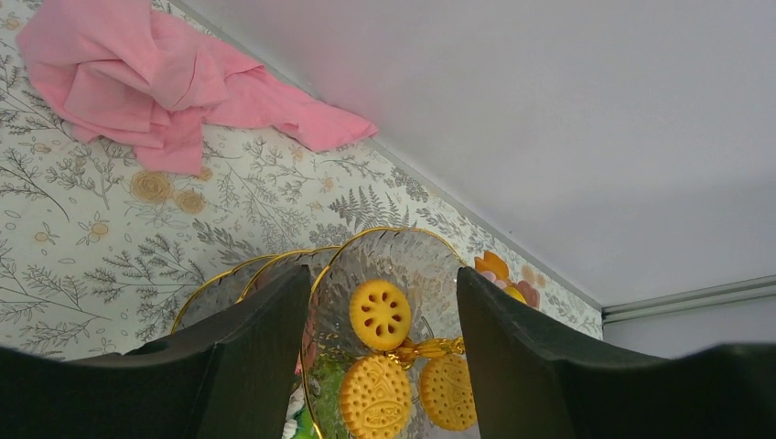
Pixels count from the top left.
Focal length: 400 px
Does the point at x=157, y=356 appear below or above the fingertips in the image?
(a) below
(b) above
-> (a)
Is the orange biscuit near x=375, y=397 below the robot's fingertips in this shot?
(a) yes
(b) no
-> (a)
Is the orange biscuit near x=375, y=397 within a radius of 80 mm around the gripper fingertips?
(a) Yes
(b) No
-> (b)
